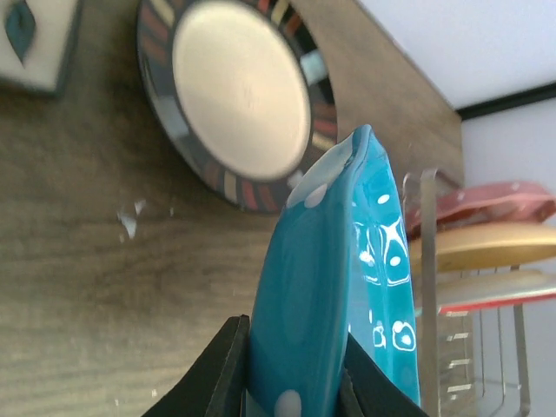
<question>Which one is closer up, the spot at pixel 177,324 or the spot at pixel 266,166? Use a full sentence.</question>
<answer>Looking at the spot at pixel 177,324 and the spot at pixel 266,166, the camera sits closer to the spot at pixel 177,324.</answer>
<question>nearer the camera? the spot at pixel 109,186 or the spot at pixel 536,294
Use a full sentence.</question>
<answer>Depth-wise, of the spot at pixel 109,186 and the spot at pixel 536,294, the nearer is the spot at pixel 109,186.</answer>
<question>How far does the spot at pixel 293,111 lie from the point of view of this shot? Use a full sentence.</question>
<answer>By my estimate, the spot at pixel 293,111 is 34.7 cm from the camera.</answer>
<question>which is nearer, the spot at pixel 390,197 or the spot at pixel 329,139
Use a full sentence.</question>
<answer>Depth-wise, of the spot at pixel 390,197 and the spot at pixel 329,139, the nearer is the spot at pixel 390,197.</answer>
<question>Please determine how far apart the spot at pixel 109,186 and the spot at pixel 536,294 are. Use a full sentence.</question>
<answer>In the real scene, the spot at pixel 109,186 and the spot at pixel 536,294 are separated by 35.7 cm, point to point.</answer>
